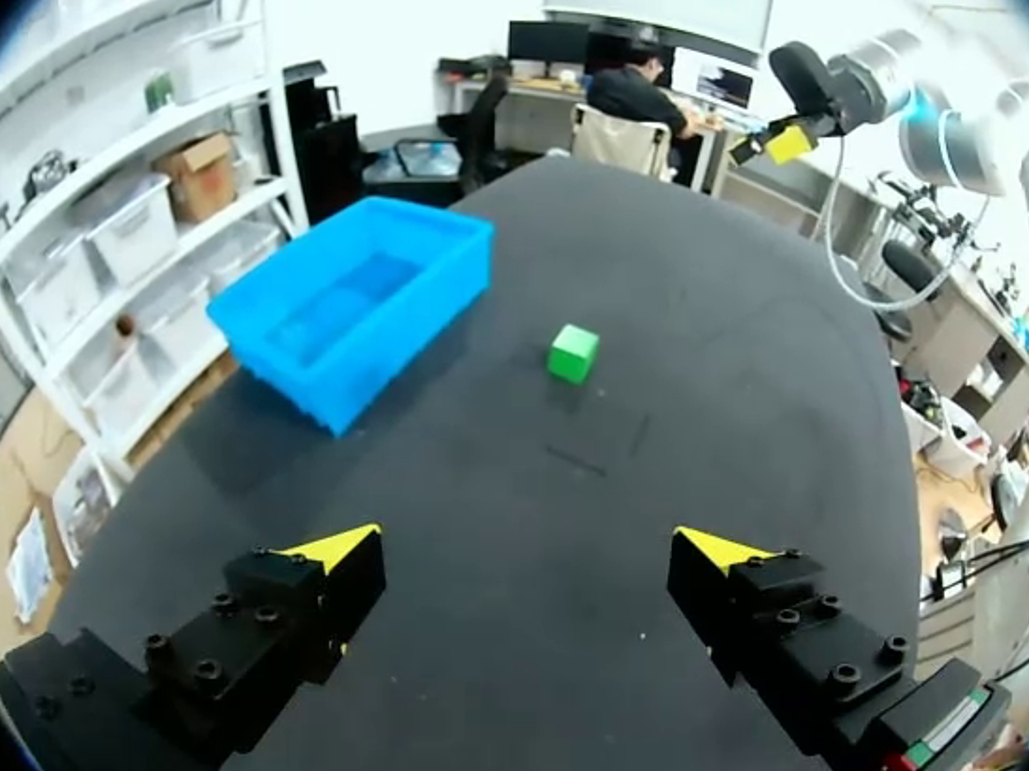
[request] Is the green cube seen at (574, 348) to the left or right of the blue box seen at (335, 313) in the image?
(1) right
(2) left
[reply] (1)
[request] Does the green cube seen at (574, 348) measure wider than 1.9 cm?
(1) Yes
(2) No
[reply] (1)
